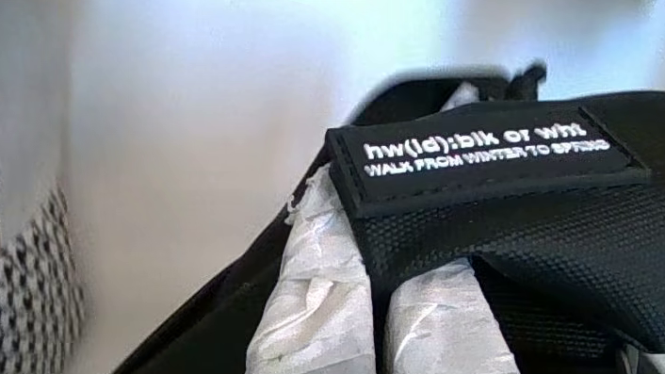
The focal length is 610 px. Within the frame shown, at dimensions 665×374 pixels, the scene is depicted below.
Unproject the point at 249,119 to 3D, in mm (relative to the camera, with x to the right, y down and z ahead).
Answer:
(-87, -70, 633)

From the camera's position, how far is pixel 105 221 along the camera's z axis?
0.64 m

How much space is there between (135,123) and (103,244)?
14.3cm

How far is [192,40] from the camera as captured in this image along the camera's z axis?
0.58 meters

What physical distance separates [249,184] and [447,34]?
260 mm

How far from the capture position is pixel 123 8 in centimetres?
56.0

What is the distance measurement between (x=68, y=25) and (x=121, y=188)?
0.18m

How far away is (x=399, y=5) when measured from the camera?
0.61 metres

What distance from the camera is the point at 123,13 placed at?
1.841ft

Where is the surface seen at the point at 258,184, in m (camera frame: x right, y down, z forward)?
(-0.081, -0.003, 0.665)

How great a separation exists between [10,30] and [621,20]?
1.907ft

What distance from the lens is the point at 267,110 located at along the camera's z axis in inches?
24.89

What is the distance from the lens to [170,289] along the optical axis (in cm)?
68.6

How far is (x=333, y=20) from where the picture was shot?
23.69 inches

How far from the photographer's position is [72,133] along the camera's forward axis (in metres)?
0.60

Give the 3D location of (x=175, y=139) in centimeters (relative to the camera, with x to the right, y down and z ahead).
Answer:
(-16.3, -4.9, 62.8)

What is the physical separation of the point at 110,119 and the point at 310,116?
0.20 m
